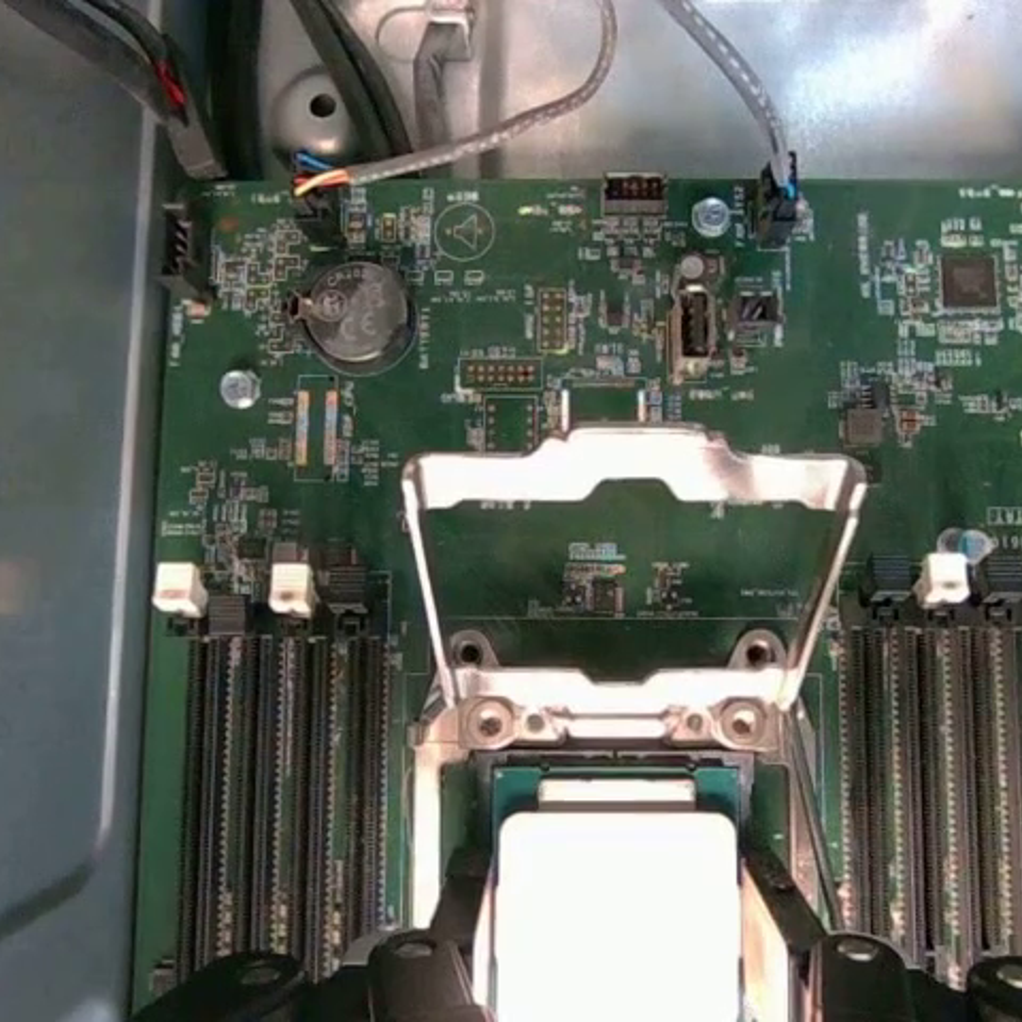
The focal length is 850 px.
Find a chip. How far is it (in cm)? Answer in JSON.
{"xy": [965, 271], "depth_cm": 16.9}
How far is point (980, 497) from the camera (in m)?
0.165
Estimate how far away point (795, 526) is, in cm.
16.5
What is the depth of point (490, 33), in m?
0.192
